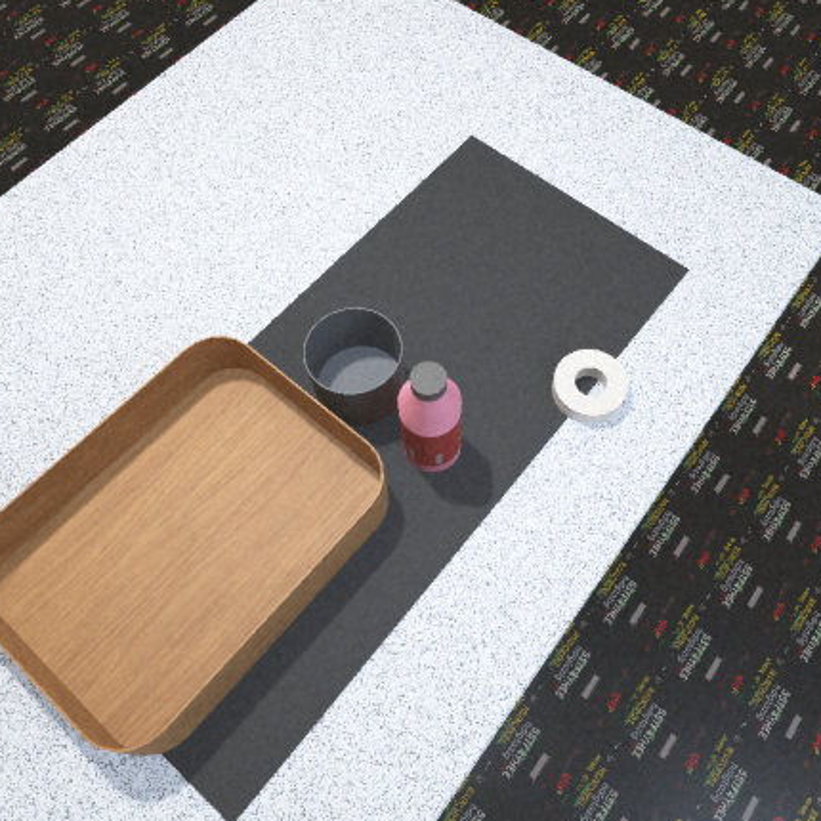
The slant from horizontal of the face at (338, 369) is 1°.
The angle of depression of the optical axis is 65°.
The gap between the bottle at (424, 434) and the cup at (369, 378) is 2.4 centimetres.
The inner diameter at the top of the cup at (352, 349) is 8.7 centimetres.
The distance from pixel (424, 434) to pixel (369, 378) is 14.2 centimetres.
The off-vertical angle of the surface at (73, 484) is 1°.
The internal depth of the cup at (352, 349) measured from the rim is 6.9 centimetres.
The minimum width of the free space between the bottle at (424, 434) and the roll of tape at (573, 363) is 10.1 centimetres.
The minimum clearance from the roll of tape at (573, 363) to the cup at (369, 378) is 14.5 centimetres.
